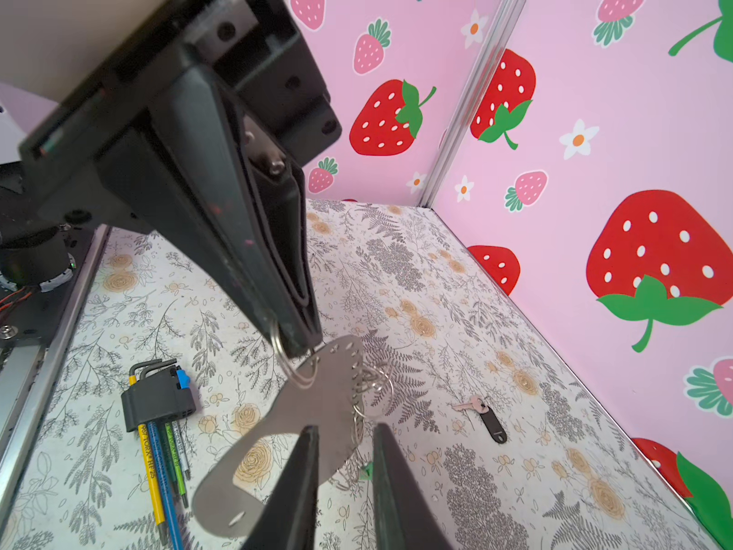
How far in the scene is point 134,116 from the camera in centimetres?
8.3

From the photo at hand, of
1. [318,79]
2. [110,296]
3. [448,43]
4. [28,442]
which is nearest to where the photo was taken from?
[318,79]

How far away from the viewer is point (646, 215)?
0.50m

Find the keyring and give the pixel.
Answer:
(301, 380)

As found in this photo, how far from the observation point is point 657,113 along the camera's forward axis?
481mm

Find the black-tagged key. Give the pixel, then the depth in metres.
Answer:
(492, 425), 0.425 metres

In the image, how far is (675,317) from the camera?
47.0 centimetres

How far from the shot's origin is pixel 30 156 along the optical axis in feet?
0.30

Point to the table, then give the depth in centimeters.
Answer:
(434, 294), 59.4 centimeters

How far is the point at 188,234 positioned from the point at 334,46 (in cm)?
65.9

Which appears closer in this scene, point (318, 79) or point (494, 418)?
point (318, 79)

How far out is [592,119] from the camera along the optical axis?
0.56m

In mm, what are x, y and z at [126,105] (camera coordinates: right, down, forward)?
(-71, -47, 84)

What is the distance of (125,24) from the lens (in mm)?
83

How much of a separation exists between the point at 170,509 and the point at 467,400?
36.1 cm

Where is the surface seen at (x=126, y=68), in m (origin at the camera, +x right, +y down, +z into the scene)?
(-0.075, -0.060, 0.089)

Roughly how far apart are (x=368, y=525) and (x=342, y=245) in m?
0.43

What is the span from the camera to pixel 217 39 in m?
0.09

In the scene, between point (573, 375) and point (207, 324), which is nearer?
point (207, 324)

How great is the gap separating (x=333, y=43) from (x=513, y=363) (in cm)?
64.6
